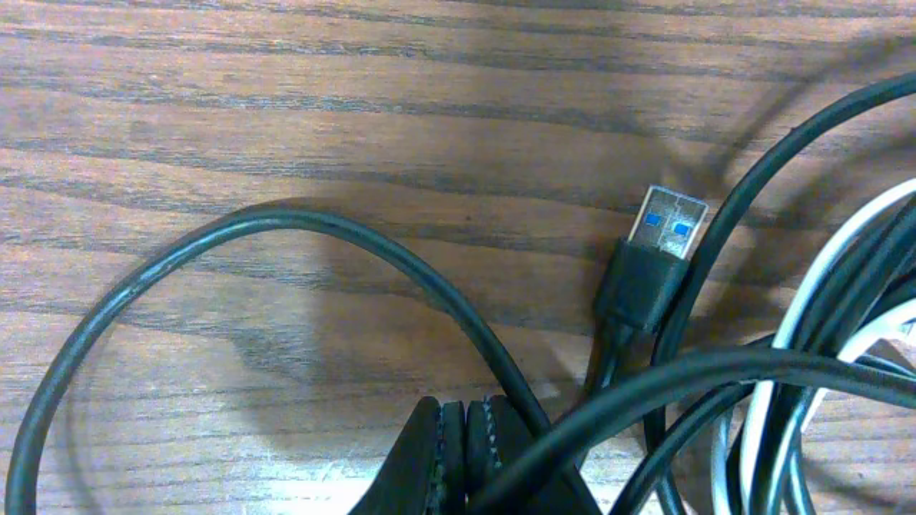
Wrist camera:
the silver USB plug_width:
0.5 inches.
